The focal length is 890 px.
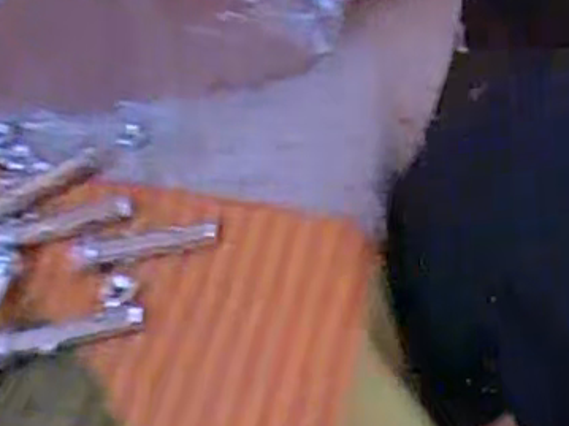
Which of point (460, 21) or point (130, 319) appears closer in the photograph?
point (130, 319)

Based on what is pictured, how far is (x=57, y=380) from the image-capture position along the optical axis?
1.105ft

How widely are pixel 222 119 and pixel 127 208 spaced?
0.06 metres

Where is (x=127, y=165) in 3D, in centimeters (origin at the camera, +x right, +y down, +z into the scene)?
(-6.8, -2.1, 39.5)

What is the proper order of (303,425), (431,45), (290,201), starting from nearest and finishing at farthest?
(303,425)
(290,201)
(431,45)

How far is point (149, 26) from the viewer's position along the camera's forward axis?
38.5 cm

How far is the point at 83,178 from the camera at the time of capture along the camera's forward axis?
38.9 centimetres

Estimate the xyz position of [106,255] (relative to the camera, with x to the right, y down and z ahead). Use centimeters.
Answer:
(-7.0, 1.6, 36.3)

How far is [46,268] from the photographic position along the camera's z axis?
363 millimetres

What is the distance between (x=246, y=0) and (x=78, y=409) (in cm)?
17.5

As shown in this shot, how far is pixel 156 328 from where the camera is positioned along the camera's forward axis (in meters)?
0.35

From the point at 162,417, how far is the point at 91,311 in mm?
53

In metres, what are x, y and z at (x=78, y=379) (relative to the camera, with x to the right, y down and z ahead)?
(-0.074, 0.060, 0.337)

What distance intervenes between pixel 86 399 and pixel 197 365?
4.1 cm

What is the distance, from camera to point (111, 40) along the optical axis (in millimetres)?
392

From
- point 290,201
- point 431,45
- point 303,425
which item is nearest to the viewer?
point 303,425

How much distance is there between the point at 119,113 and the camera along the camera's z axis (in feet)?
1.36

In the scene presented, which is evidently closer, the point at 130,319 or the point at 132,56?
the point at 130,319

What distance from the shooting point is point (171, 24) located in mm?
384

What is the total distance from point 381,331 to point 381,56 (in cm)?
14.7

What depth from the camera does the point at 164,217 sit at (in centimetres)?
37.7

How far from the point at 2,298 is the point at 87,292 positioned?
3.3 centimetres

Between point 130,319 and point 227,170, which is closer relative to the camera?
point 130,319
